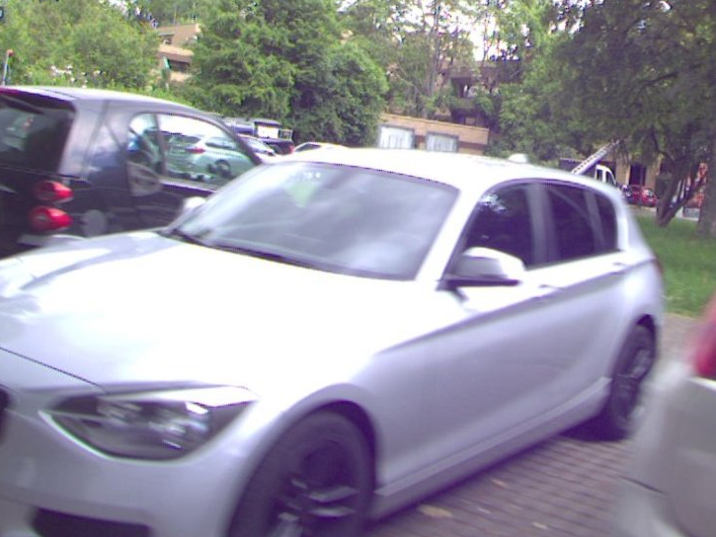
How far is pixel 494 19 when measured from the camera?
70.6 meters

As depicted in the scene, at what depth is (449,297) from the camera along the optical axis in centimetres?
377

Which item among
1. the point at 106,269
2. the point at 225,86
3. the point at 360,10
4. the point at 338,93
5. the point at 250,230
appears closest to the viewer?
the point at 106,269

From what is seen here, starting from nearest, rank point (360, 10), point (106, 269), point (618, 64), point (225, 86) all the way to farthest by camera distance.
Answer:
point (106, 269) < point (618, 64) < point (225, 86) < point (360, 10)

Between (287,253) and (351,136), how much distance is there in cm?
4605

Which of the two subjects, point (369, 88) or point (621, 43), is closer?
point (621, 43)

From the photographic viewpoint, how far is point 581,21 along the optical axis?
25925mm

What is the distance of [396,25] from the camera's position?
73.0m

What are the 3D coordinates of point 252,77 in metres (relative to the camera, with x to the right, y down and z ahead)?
(-4.85, -8.70, 46.15)

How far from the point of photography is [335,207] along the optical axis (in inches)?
207

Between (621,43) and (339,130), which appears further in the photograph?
(339,130)

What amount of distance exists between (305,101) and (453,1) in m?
24.5

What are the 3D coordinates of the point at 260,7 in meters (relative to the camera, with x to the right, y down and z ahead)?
(-4.55, -11.99, 46.44)

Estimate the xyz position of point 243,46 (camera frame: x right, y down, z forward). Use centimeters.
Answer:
(-526, -1002, 4585)

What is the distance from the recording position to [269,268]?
376 centimetres

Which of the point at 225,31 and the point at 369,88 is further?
the point at 369,88

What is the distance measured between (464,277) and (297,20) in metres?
44.5

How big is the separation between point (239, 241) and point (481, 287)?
118 centimetres

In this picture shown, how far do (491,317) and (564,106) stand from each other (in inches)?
831

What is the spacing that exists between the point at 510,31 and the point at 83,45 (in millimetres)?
29977

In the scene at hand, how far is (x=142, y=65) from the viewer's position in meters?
63.2

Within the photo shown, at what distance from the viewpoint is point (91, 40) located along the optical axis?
63.9 meters

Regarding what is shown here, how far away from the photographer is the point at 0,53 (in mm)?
38551
